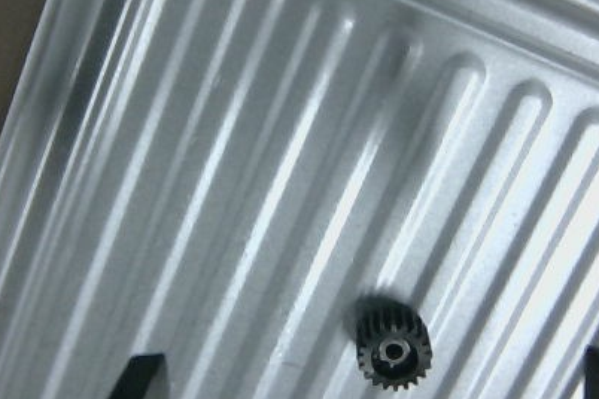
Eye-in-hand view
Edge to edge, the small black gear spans 2.0cm.
